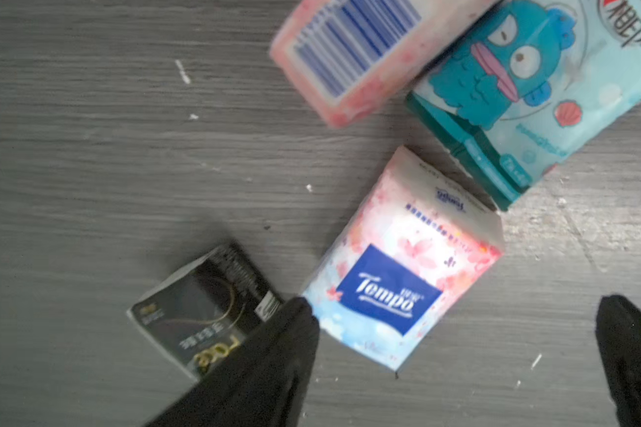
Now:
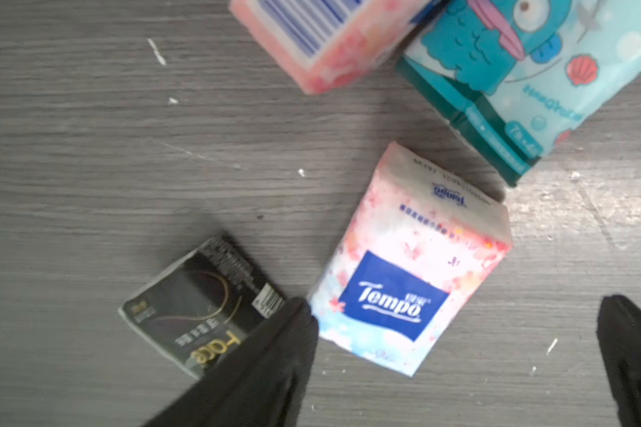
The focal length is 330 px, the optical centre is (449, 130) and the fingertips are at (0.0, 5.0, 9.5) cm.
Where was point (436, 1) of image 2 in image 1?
[443, 51]
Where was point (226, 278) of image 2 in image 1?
[232, 284]
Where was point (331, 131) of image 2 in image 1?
[339, 151]
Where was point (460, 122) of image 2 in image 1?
[459, 152]
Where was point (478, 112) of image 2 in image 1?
[476, 144]
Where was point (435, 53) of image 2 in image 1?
[440, 92]
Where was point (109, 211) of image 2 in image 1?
[123, 215]
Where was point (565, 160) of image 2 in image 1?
[553, 188]
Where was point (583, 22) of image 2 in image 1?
[570, 73]
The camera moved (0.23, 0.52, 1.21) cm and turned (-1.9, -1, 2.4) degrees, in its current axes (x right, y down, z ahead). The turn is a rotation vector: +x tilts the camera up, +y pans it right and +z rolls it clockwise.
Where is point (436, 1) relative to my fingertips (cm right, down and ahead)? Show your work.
Match in image 1: (443, 51)
Lens distortion: small
Without the rotation = (443, 51) rotated by (1.9, 1, -2.4) degrees = (445, 40)
Parallax in y = 40 - 1 = 39 px
Pixels from centre = 40 - 130 = -90 px
Depth = (focal length · move down - pixels from centre · move ahead) / parallax = (330 · 0.52 - (-90) · 1.21) / 39 = (171.6 - (-108.9)) / 39 = 280.5 / 39 = 7.2 cm
Right of the camera ≈ -0.3 cm
Down from the camera ≈ -2.6 cm
Offset = (right, down, depth) - fingertips = (-0.3, -2.6, 7.2) - (0.0, 5.0, 9.5) = (-0.3, -7.6, -2.3) cm
Between the fingers? no
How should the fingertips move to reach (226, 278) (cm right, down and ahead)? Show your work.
Match in image 1: (232, 284)
Lens distortion: small
Without the rotation = (232, 284) rotated by (1.9, 1, -2.4) degrees = (250, 278)
Parallax in x = 250 - 226 = 24 px
Pixels from centre = 250 - 449 = -199 px
Depth = (focal length · move right - pixels from centre · move ahead) / parallax = (330 · 0.23 - (-199) · 1.21) / 24 = (75.9 - (-240.79)) / 24 = 316.69 / 24 = 13.2 cm
Right of the camera ≈ -8.9 cm
Down from the camera ≈ 5.6 cm
Offset = (right, down, depth) - fingertips = (-8.9, 5.6, 13.2) - (0.0, 5.0, 9.5) = (-8.9, 0.6, 3.7) cm
Between the fingers? no
